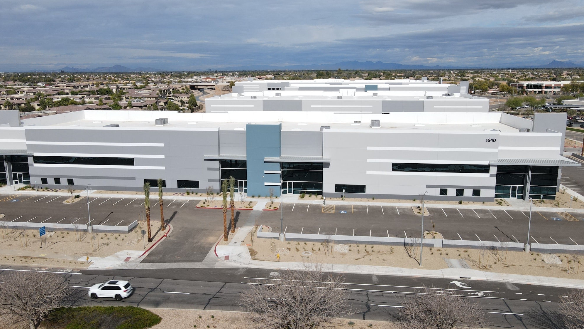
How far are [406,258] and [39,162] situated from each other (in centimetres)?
4979

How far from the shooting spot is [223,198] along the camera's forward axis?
1578 inches

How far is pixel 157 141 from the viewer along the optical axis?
5534 cm

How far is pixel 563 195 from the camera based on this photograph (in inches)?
2197

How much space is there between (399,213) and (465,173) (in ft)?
35.7

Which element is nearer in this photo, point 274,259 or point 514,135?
point 274,259

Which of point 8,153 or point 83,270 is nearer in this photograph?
point 83,270

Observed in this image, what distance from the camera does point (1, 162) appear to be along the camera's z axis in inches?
2313

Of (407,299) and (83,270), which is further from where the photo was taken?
(83,270)

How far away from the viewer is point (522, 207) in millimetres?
50611

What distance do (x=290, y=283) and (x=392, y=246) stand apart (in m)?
17.1

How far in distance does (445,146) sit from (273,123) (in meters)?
25.0

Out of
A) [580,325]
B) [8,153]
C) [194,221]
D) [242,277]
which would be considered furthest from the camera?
[8,153]

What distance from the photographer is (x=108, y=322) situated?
26.9 meters

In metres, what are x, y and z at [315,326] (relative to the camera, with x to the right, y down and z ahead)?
(1.46, 9.98, 26.36)

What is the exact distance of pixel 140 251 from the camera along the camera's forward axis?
38485 millimetres

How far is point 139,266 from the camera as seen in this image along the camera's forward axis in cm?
3542

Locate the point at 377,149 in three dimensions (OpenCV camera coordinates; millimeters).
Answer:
(10542, -1839, 52926)

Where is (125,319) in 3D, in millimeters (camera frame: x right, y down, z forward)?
(-10679, 9949, 27149)

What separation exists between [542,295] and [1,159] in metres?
65.5

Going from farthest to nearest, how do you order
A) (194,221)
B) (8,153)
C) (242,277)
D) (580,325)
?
(8,153) → (194,221) → (242,277) → (580,325)

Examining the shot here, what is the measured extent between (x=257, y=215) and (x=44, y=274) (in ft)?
73.5

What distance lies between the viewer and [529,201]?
52.6m
